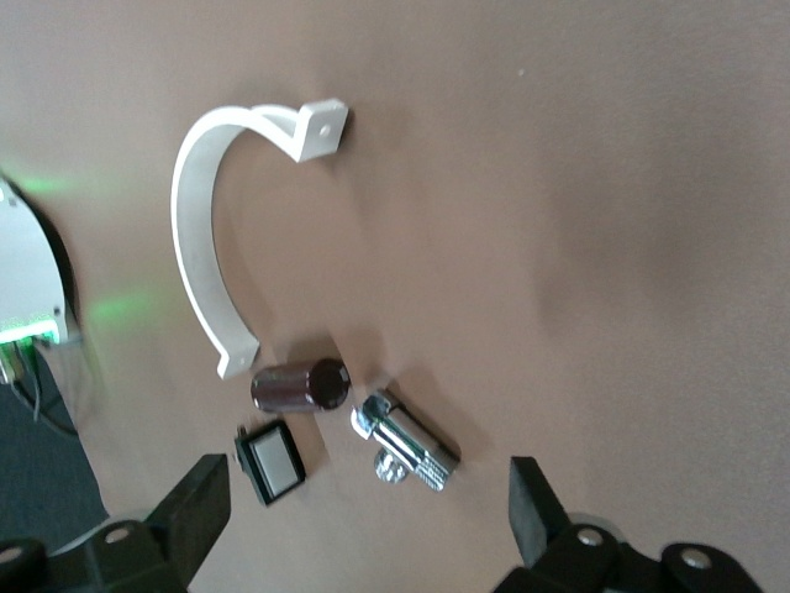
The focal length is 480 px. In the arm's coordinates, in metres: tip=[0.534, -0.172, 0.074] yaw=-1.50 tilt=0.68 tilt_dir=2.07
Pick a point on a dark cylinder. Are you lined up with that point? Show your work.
Dark cylinder: at (314, 386)
Spot straight below the gripper: (477, 384)
Offset right in the image ≈ -0.085 m
Offset up in the image ≈ -0.017 m
Image right, in the arm's axes = (cos(yaw), sin(yaw)) = (cos(-1.50), sin(-1.50)) = (0.071, -0.997)
Image up, in the arm's axes = (-sin(yaw), cos(yaw)) = (0.997, 0.071)
Move = offset right · image right + offset up · image up = -0.085 · (0.071, -0.997) + (-0.017) · (0.997, 0.071) = (-0.023, 0.084) m
New position = tip + move = (0.534, -0.172) + (-0.023, 0.084) = (0.511, -0.088) m
Distance to move = √((-0.023)² + 0.084²) = 0.087 m
Lined up (within 0.02 m)? 0.087 ≥ 0.02, so no
